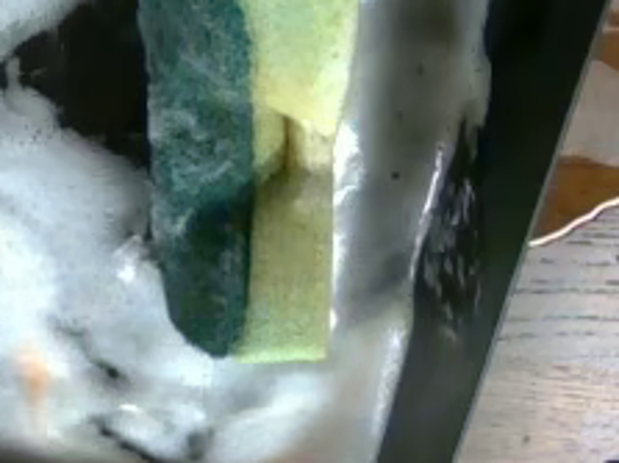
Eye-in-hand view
depth from camera for the spot at pixel x=617, y=386
Approximately 261 mm.
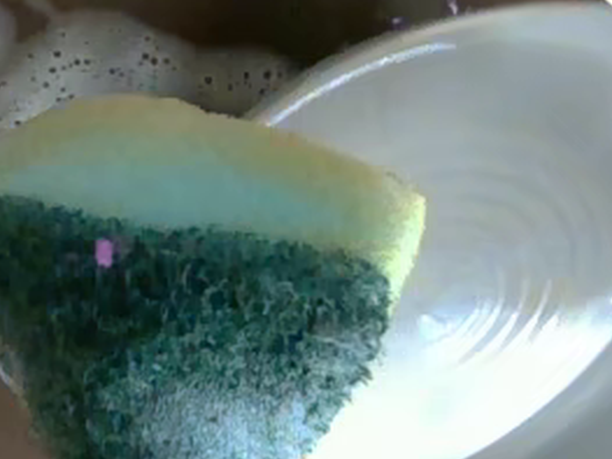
depth from camera for the spot at pixel x=12, y=411
Approximately 224 mm.
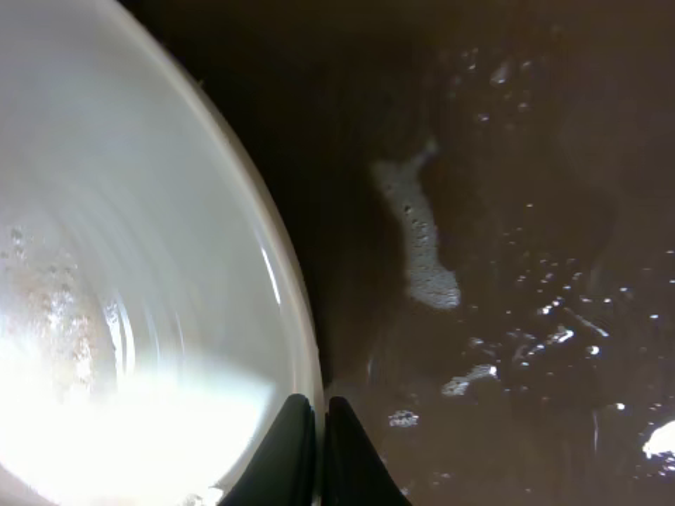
depth from camera for the spot at pixel x=599, y=66
Approximately 70 mm.
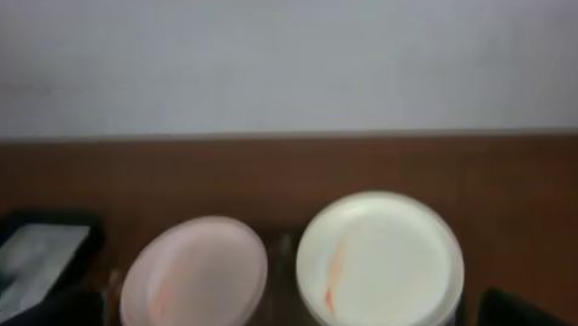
depth from camera for the spot at pixel x=211, y=225
Approximately 550 mm.
